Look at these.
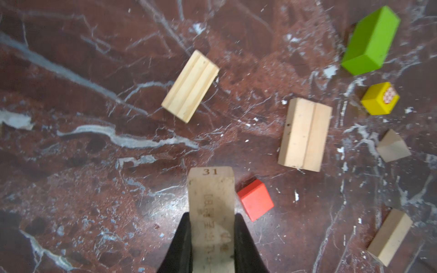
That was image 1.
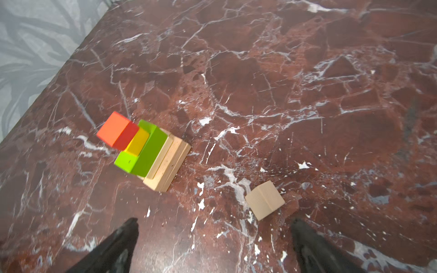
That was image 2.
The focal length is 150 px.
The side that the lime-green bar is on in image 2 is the left.
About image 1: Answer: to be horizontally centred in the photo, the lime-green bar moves left.
